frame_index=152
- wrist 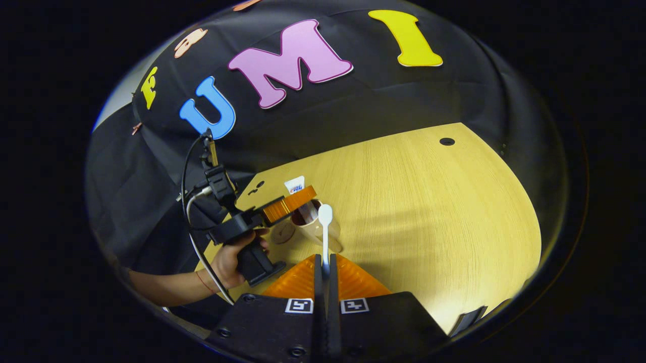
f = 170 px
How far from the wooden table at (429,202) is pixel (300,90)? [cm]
Roughly 52.7 centimetres
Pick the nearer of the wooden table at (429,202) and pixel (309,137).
The wooden table at (429,202)
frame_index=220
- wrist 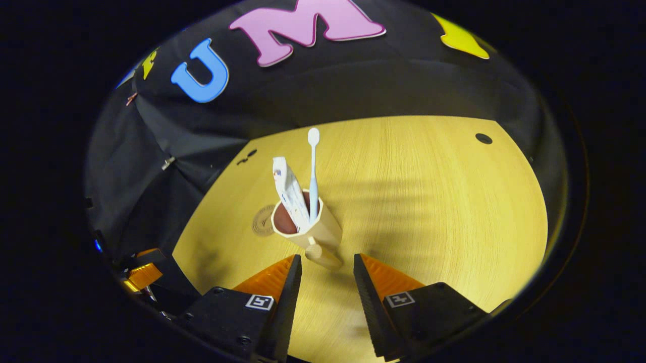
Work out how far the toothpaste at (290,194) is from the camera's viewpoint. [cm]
Roughly 18.9 centimetres
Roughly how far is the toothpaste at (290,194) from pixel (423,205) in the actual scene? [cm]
Roughly 21.4 centimetres
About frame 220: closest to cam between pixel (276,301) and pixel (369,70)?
Pixel (276,301)
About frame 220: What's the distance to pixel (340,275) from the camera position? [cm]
Roughly 21.2 centimetres
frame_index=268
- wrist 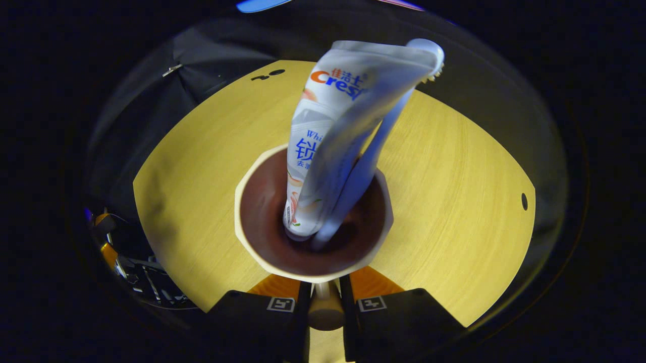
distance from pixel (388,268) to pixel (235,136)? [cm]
Roughly 34.9 centimetres
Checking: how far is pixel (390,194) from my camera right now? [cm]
Roughly 20.0 centimetres
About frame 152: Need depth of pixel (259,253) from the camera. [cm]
Roughly 22.9 centimetres
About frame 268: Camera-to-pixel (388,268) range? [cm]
Roughly 16.5 centimetres
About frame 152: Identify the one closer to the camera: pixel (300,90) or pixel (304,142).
Pixel (300,90)
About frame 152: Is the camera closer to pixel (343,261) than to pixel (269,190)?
Yes
